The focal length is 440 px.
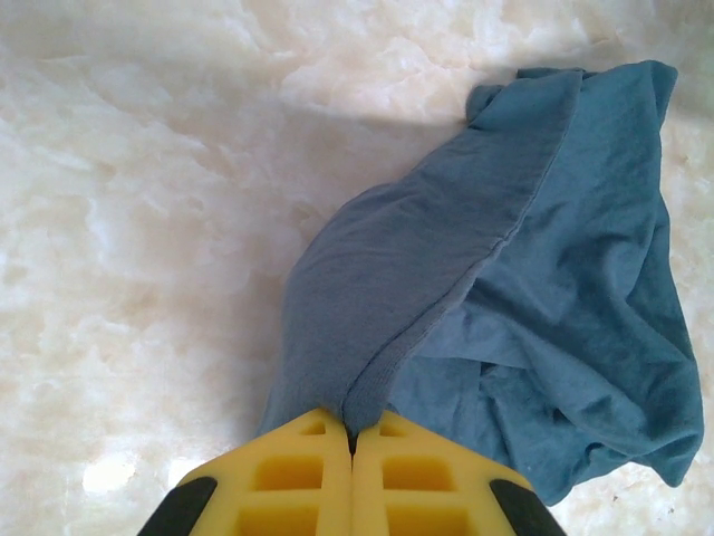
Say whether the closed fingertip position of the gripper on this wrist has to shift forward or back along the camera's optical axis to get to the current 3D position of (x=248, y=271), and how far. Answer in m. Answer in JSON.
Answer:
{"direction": "forward", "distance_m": 0.195}

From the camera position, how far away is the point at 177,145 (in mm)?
275

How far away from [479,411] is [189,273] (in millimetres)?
232

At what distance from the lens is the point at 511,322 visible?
0.294m

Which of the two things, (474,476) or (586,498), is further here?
(586,498)

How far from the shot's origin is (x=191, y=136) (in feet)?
0.909

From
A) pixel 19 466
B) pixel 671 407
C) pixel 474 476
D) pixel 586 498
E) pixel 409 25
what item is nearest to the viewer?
pixel 474 476

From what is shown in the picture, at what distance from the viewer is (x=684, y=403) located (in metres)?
0.280

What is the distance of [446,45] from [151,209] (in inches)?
9.61

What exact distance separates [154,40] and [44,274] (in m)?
0.156

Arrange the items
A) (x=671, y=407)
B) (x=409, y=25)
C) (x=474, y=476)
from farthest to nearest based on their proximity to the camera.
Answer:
1. (x=409, y=25)
2. (x=671, y=407)
3. (x=474, y=476)

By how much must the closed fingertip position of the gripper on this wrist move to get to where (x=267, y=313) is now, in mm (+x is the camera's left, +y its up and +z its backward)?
(56, 7, -199)

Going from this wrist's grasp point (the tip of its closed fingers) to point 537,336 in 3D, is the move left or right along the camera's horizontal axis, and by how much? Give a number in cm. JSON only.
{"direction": "right", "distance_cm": 12.5}

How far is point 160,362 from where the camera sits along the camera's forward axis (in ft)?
0.896

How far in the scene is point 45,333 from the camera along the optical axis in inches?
10.02

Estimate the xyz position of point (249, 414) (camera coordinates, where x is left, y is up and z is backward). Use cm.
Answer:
(6.6, -9.5, -29.0)

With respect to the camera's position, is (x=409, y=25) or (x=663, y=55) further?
(x=663, y=55)

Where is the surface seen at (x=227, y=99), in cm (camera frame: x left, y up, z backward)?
(7.9, 11.1, -28.3)

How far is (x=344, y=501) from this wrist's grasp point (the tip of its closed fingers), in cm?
3.4

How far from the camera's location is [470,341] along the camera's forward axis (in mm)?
300

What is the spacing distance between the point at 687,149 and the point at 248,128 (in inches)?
15.78

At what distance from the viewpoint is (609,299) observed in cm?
30.1

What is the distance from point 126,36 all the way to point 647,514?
563mm

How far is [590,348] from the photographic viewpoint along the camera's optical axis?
300 mm

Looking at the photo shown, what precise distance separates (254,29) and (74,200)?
0.517ft

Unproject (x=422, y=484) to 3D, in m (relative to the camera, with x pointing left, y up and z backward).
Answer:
(-0.012, -0.036, -0.073)

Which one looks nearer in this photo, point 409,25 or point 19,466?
point 19,466
